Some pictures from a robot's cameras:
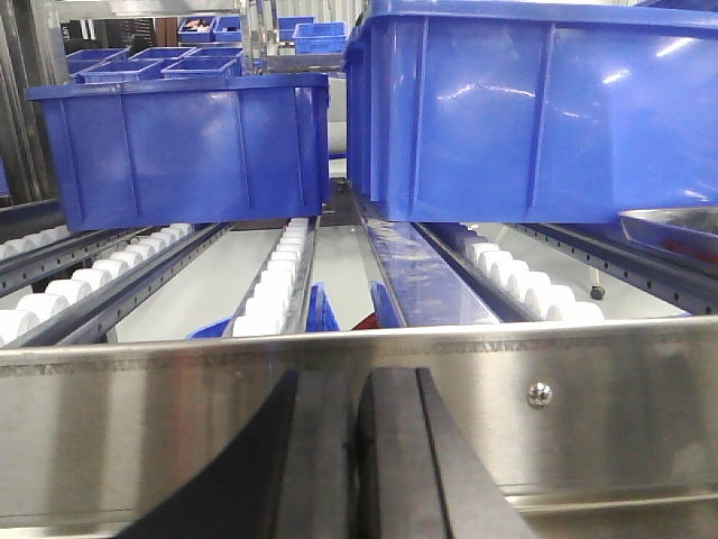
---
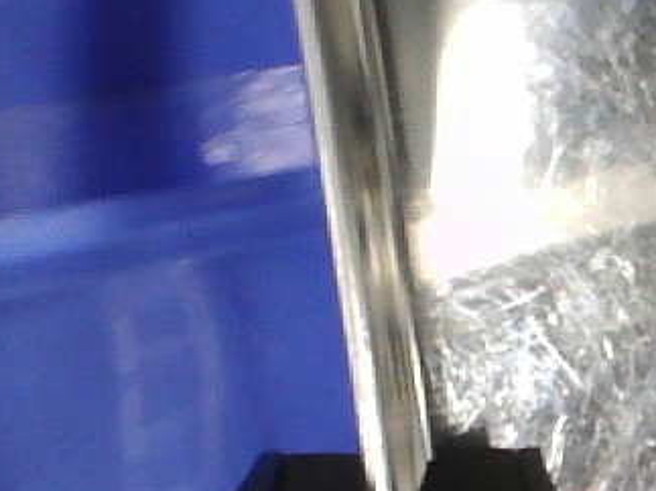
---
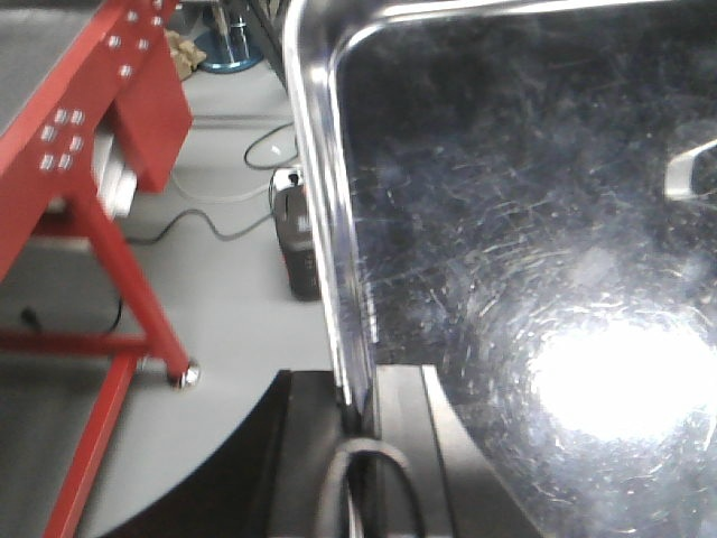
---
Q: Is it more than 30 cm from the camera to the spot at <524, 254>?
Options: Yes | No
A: No
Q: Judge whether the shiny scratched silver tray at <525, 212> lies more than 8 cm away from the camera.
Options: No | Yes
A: Yes
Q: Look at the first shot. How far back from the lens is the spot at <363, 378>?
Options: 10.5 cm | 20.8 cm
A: 20.8 cm
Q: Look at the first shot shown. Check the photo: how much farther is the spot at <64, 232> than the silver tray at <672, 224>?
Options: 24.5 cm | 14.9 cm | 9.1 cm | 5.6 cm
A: 24.5 cm
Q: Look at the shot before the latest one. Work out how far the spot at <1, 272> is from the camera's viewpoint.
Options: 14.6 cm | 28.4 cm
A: 28.4 cm
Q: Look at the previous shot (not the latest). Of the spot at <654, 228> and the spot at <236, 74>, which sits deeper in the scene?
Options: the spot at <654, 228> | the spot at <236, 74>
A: the spot at <236, 74>
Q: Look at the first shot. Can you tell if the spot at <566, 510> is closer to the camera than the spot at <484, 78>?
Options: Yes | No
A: Yes
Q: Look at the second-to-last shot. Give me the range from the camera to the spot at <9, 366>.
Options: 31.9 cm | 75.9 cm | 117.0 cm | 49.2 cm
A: 31.9 cm
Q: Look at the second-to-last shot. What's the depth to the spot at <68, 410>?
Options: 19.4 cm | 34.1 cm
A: 34.1 cm
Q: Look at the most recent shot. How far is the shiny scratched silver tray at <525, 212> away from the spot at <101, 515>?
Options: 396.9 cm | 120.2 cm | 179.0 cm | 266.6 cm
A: 120.2 cm
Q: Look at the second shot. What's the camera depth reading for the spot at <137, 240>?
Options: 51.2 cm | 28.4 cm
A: 28.4 cm
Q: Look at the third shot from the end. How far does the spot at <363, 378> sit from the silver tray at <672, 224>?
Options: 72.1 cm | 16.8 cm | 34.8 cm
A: 34.8 cm
